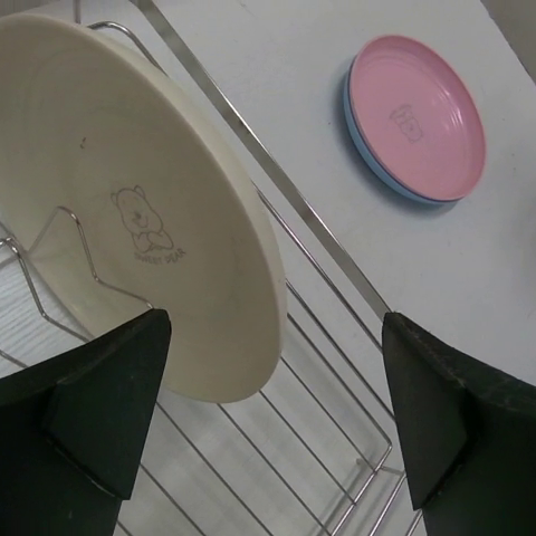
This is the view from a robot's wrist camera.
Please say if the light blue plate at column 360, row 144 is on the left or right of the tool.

right

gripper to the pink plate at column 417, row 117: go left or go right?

right

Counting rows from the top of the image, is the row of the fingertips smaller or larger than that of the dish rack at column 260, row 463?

smaller

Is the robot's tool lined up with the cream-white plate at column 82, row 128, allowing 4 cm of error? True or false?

false

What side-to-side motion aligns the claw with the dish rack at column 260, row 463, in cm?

1.6 cm to the left

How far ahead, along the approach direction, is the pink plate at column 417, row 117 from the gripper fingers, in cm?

39.1 cm

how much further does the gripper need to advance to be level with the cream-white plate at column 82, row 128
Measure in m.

0.089 m

